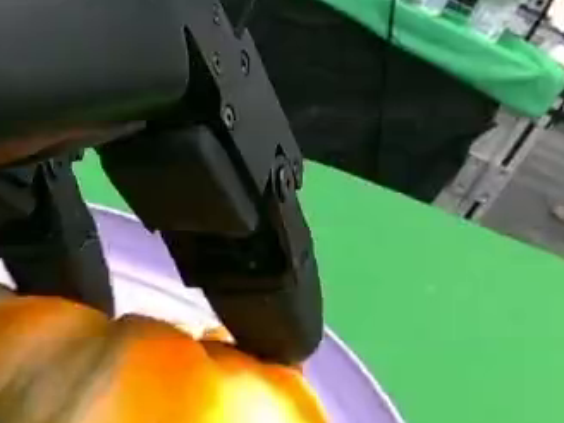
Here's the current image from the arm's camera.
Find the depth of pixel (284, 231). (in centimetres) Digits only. 13.5
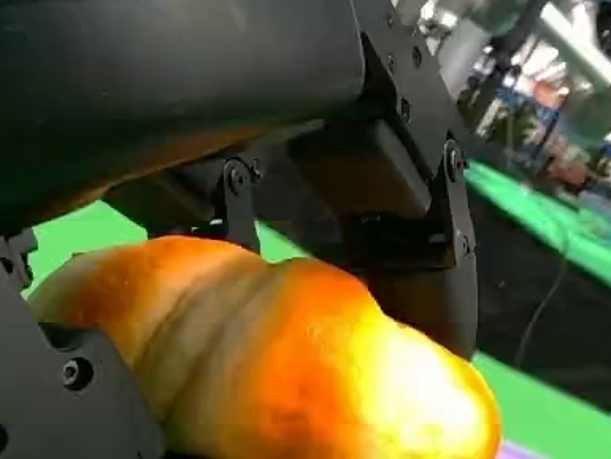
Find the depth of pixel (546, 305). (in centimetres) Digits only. 92.8
